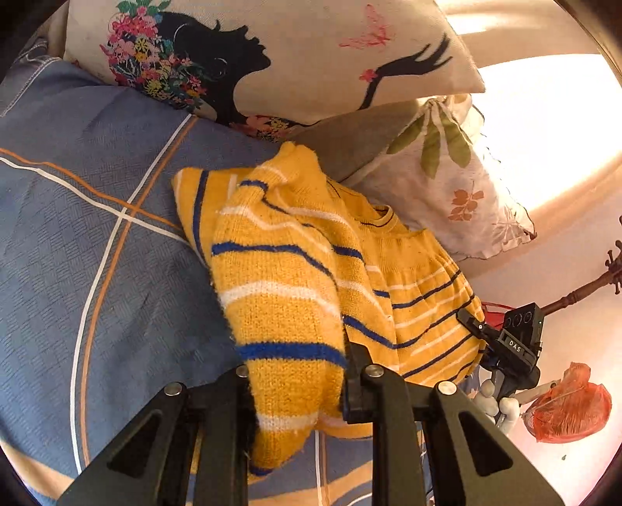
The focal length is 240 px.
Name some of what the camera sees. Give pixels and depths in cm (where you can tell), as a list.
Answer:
- yellow striped sweater (288,288): 8.3 cm
- blue bedcover (97,253)

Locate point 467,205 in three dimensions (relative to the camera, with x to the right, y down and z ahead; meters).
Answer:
(0.260, -0.093, 0.325)

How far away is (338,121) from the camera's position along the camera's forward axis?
0.972 feet

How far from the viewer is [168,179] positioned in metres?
0.163

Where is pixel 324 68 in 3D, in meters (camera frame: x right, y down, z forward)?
(0.011, -0.146, 0.138)

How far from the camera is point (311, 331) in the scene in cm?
7.8

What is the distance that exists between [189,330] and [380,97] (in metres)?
0.243

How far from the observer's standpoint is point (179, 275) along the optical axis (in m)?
0.148

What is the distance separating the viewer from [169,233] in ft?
0.498

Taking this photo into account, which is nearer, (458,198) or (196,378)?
(196,378)

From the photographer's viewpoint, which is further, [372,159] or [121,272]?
[372,159]

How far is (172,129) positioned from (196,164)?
0.047m

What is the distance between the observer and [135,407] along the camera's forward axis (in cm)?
9.5

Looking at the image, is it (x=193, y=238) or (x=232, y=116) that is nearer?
(x=193, y=238)

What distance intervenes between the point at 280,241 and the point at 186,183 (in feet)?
0.333

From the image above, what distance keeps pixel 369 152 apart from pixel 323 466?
379 mm

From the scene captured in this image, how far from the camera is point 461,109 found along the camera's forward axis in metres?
0.200

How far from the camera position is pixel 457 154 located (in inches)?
9.86
